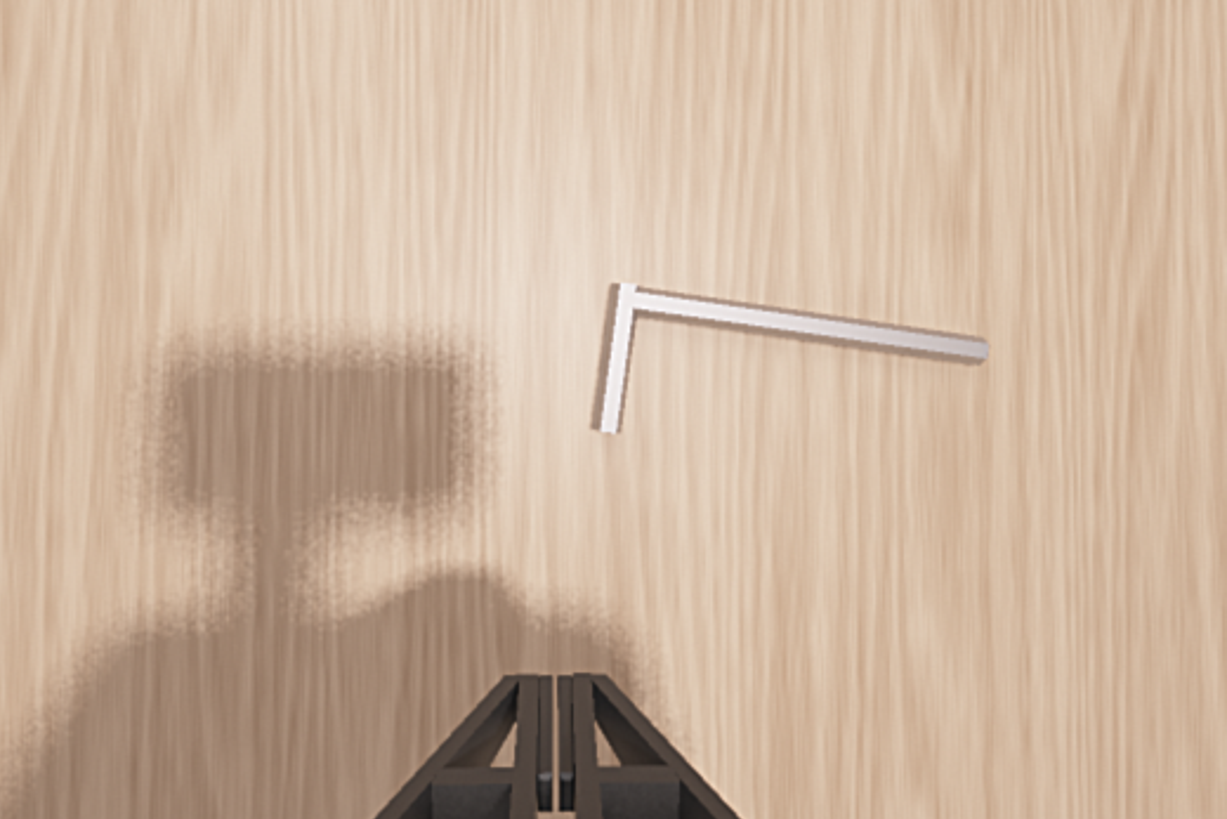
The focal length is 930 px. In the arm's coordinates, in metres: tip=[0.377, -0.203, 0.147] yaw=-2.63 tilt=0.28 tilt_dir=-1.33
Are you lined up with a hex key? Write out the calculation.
Hex key: pixel (753, 322)
Going straight down, the gripper lands at: (518, 514)
Error right in the picture ~ 0.053 m
Error up in the picture ~ 0.043 m
Picture right, in the arm's axes = (cos(yaw), sin(yaw)) = (cos(-2.63), sin(-2.63)) = (-0.872, -0.490)
Picture up, in the arm's axes = (-sin(yaw), cos(yaw)) = (0.490, -0.872)
Move = error right * picture right + error up * picture up = 0.053 * (-0.872, -0.490) + 0.043 * (0.490, -0.872) = (-0.025, -0.063) m
Target = tip + move = (0.377, -0.203) + (-0.025, -0.063) = (0.352, -0.266) m
Distance to move = sqrt((-0.025)**2 + (-0.063)**2) = 0.068 m
Lined up (within 0.02 m)? 0.068 >= 0.02, so no
